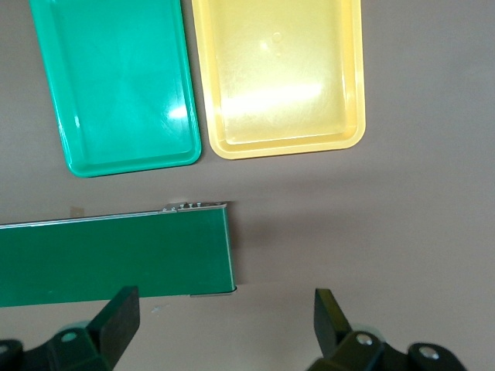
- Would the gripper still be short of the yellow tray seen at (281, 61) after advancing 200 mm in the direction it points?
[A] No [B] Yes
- [B]
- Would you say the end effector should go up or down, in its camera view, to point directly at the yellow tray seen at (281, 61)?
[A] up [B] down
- [A]
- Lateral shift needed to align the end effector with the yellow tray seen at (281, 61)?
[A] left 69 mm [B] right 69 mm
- [B]
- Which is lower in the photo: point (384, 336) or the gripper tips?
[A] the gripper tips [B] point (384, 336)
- [B]
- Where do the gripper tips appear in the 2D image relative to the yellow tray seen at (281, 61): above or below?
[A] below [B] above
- [A]
